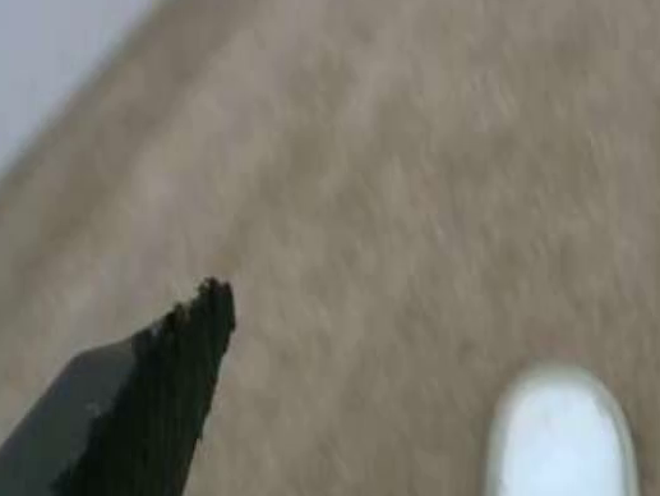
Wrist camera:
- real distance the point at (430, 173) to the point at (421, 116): 0.06 metres
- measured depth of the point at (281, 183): 0.60 metres
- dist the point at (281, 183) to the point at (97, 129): 0.27 metres
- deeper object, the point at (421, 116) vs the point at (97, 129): the point at (97, 129)
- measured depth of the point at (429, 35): 0.65 metres
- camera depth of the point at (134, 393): 0.09 metres
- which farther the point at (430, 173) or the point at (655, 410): the point at (430, 173)
